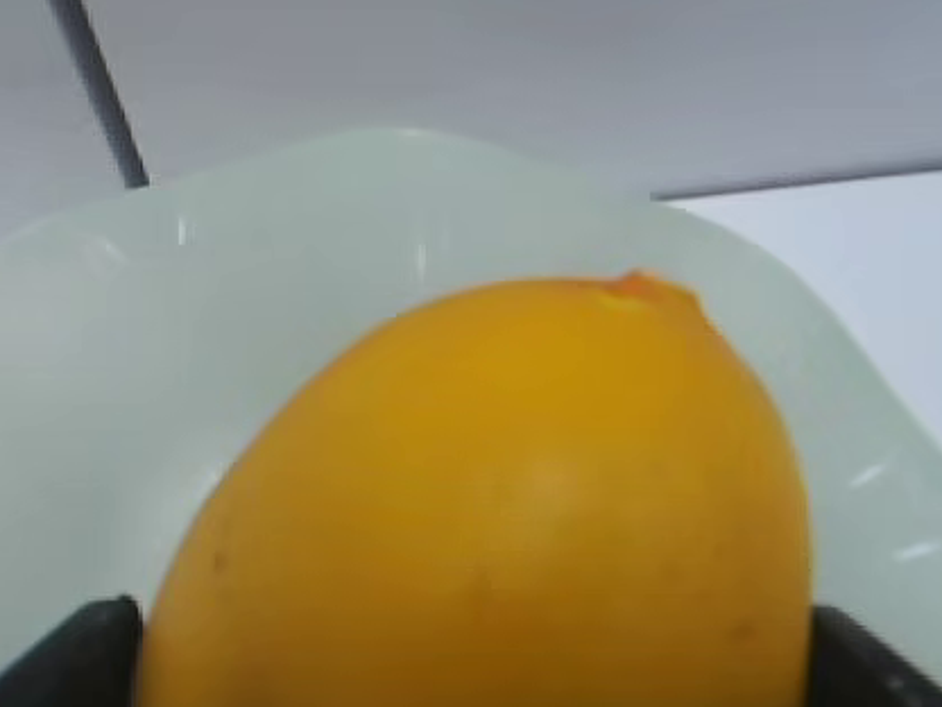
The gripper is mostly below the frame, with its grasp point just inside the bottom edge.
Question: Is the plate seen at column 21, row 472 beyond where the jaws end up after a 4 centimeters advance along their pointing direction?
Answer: Yes.

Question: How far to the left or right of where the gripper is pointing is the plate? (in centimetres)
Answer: left by 6.7

